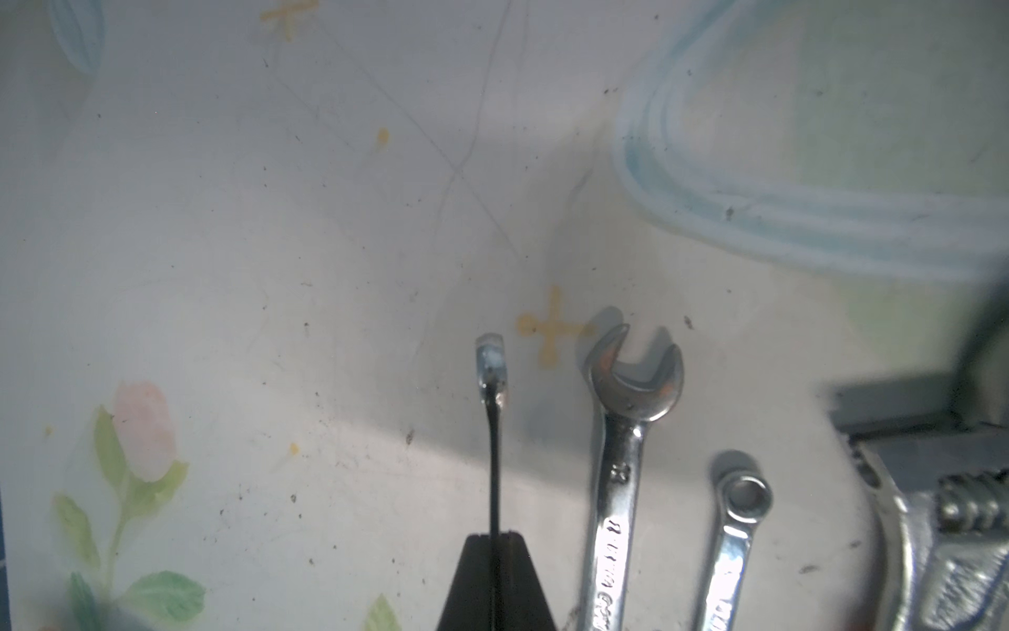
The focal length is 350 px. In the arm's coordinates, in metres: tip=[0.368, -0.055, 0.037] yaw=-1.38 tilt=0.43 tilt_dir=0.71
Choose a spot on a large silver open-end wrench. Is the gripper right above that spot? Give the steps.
Large silver open-end wrench: at (636, 404)
Going straight down, the gripper lands at: (513, 480)
Gap right in the image: about 0.038 m
Gap up in the image: about 0.028 m
Image right, in the arm's axes = (cos(yaw), sin(yaw)) = (cos(-1.38), sin(-1.38)) = (0.190, -0.982)
Image up, in the arm's axes = (-sin(yaw), cos(yaw)) = (0.982, 0.190)
Move = gap right * image right + gap up * image up = 0.038 * (0.190, -0.982) + 0.028 * (0.982, 0.190) = (0.035, -0.032) m
Target = tip + move = (0.368, -0.055) + (0.035, -0.032) = (0.403, -0.087) m
Length of the move = sqrt(0.035^2 + (-0.032)^2) = 0.047 m
Lined up (within 0.02 m)? 0.047 >= 0.02, so no
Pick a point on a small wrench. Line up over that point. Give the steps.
Small wrench: at (744, 491)
Going straight down, the gripper lands at: (513, 480)
Gap right in the image: about 0.068 m
Gap up in the image: about 0.005 m, after correcting for the viewing angle (in raw pixels, the point is below the landing spot)
Image right, in the arm's axes = (cos(yaw), sin(yaw)) = (cos(-1.38), sin(-1.38)) = (0.190, -0.982)
Image up, in the arm's axes = (-sin(yaw), cos(yaw)) = (0.982, 0.190)
Move = gap right * image right + gap up * image up = 0.068 * (0.190, -0.982) + 0.005 * (0.982, 0.190) = (0.018, -0.066) m
Target = tip + move = (0.368, -0.055) + (0.018, -0.066) = (0.386, -0.121) m
Length of the move = sqrt(0.018^2 + (-0.066)^2) = 0.068 m
Lined up to begin with (within 0.02 m)? 0.068 >= 0.02, so no
